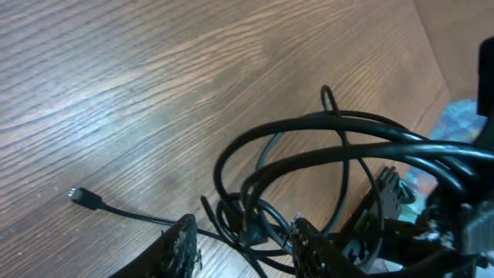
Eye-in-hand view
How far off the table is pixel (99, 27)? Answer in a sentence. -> It's 0.0 inches up.
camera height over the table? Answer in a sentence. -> The camera is at 11.3 inches.
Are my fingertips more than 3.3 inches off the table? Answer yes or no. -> Yes
